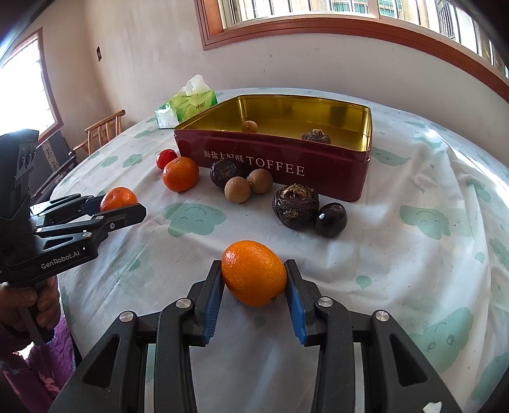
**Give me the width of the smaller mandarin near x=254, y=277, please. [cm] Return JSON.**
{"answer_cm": 3.2}

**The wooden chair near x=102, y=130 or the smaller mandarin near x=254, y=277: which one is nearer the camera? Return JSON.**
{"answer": "smaller mandarin"}

